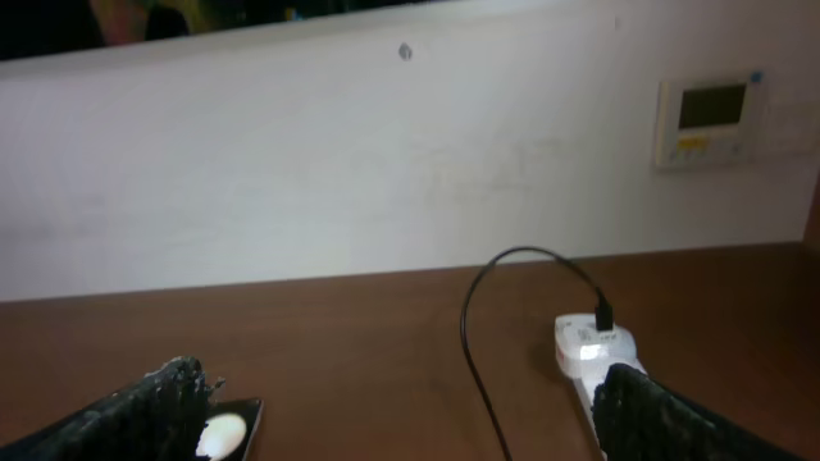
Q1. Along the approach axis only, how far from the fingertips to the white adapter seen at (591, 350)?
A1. 23.6 cm.

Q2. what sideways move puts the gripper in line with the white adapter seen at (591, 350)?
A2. 17.2 cm right.

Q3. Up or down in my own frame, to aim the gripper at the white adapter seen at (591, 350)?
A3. Down.

